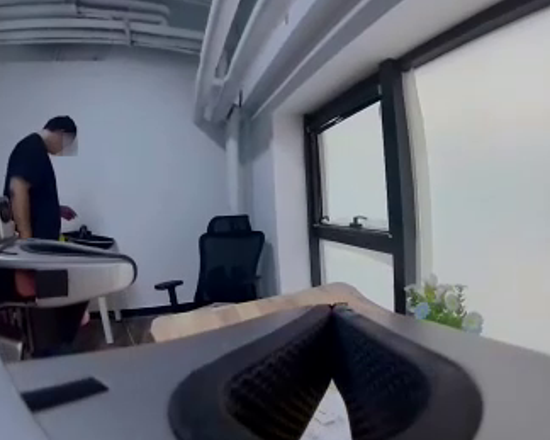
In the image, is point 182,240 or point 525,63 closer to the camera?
point 525,63

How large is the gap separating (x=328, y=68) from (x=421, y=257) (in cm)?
102.4

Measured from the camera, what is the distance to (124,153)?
2.358m

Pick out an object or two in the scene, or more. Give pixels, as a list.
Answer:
- person [39, 192]

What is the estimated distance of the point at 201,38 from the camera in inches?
85.45

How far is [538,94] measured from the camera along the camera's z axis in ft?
1.530

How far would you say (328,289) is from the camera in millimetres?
1076

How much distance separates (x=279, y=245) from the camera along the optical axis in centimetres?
186.9

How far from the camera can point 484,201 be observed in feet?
2.389

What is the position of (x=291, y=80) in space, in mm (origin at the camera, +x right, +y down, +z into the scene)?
(73, -866, 1462)

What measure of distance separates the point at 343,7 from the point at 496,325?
4.864 feet

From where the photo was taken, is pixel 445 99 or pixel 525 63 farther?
pixel 445 99

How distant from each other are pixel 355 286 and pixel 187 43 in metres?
2.645

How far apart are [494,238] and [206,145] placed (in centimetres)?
255.9

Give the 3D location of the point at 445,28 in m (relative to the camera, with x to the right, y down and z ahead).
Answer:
(0.627, -0.737, 0.670)

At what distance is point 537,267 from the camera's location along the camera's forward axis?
1.849ft

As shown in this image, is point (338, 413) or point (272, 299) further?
point (272, 299)

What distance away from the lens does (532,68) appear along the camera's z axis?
0.463 m
